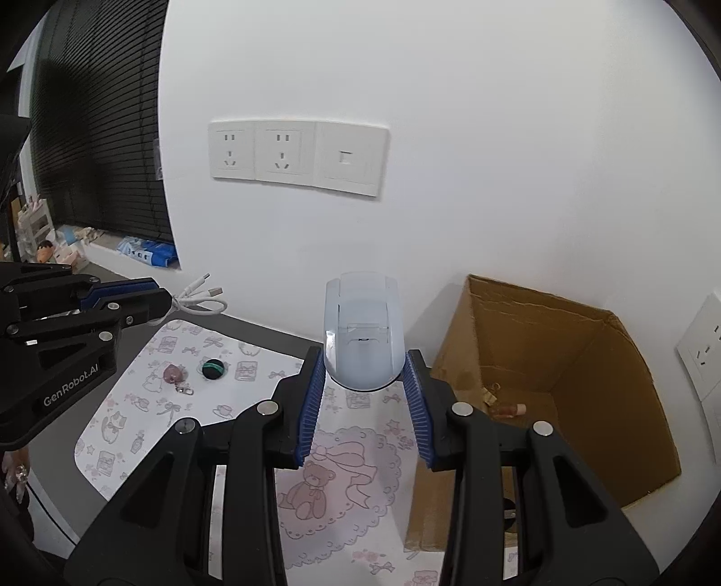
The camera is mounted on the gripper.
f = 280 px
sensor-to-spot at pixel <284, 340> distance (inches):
19.7
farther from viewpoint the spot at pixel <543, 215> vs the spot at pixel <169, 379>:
spot at pixel <169, 379>
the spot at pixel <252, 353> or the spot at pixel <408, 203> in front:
spot at pixel <408, 203>
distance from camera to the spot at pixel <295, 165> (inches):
12.7
